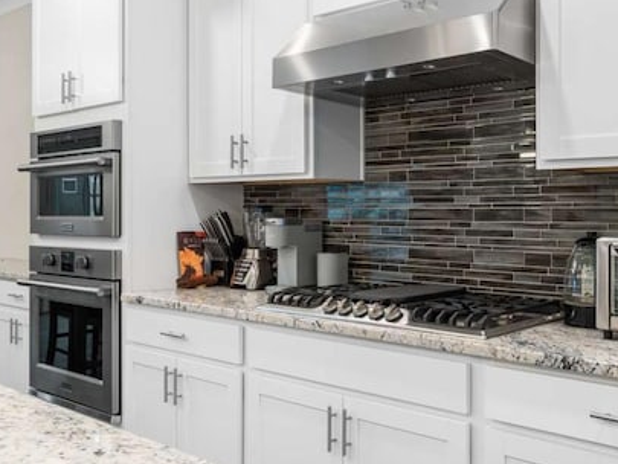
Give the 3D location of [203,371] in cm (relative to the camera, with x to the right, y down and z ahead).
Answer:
(-39, 52, 281)

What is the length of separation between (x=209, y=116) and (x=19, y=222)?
2.52m

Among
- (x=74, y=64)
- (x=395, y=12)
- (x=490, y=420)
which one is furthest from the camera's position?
(x=74, y=64)

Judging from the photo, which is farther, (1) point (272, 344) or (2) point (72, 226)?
(2) point (72, 226)

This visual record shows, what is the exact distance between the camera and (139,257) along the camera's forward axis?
3.23 m

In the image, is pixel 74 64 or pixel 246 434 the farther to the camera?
pixel 74 64

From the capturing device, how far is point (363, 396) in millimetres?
2232

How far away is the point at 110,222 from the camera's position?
3.20 m

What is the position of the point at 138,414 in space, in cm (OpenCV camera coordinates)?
(-70, 76, 314)

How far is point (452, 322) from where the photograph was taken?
2.06 meters

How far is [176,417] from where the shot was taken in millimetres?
2952

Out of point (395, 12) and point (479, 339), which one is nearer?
point (479, 339)

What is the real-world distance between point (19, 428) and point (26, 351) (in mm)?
2928

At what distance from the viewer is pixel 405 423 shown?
211cm

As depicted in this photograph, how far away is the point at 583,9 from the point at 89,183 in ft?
7.36

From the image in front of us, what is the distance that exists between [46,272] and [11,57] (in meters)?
2.33

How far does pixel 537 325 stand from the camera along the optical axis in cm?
216

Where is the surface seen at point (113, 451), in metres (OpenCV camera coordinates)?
(-0.27, 0.30, 1.06)

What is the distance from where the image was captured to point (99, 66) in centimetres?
331

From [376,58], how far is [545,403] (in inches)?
46.9

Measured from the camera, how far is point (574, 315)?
2119mm

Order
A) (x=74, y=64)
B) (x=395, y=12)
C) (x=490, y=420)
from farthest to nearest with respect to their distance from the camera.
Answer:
(x=74, y=64) > (x=395, y=12) > (x=490, y=420)

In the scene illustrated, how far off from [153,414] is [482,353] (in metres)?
1.64
